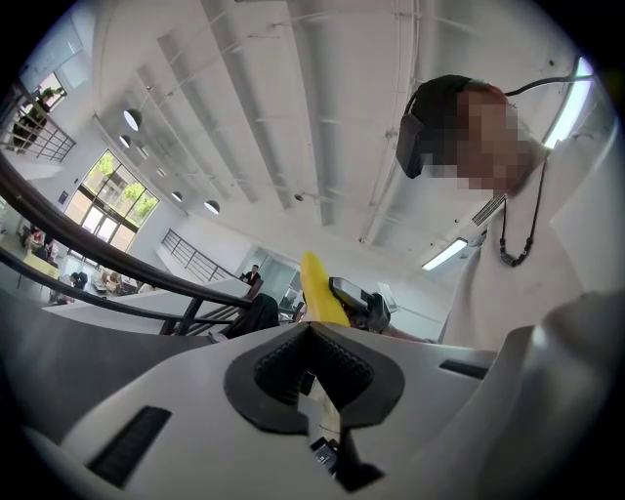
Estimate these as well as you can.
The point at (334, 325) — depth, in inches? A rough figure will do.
4 inches
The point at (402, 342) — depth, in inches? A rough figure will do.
3 inches
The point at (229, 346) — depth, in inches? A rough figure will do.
3 inches
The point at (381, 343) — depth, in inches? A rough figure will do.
3 inches
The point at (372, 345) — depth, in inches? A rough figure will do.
3 inches
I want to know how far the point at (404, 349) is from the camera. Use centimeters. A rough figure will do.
6 centimeters
